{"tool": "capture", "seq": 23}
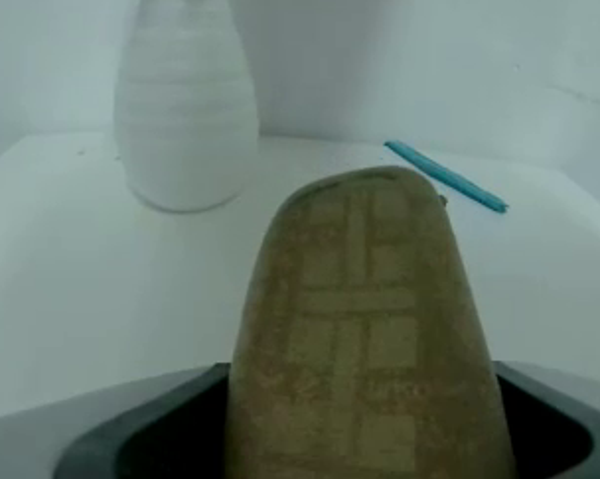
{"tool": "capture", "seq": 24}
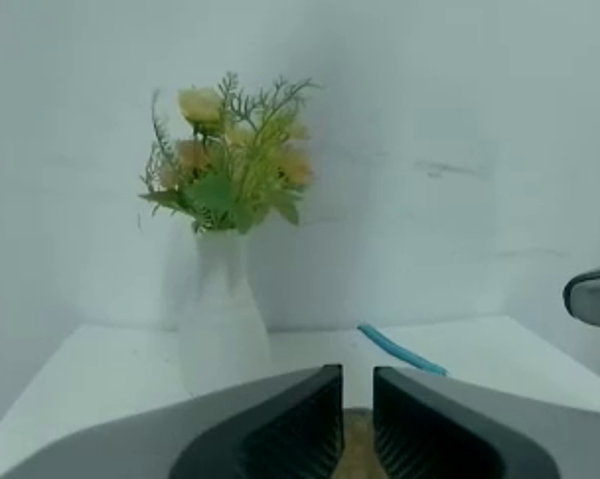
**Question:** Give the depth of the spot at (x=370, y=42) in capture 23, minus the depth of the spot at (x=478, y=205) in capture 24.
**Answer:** -0.185 m

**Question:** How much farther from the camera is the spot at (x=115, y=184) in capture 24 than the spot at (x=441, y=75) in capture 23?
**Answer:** 0.088 m

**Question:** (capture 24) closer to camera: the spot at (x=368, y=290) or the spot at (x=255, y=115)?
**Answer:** The spot at (x=255, y=115)

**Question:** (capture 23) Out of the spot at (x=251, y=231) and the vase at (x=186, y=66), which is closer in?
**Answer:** The vase at (x=186, y=66)

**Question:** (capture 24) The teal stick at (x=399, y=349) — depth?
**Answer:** 0.405 m

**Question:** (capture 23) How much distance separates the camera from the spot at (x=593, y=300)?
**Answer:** 0.169 m

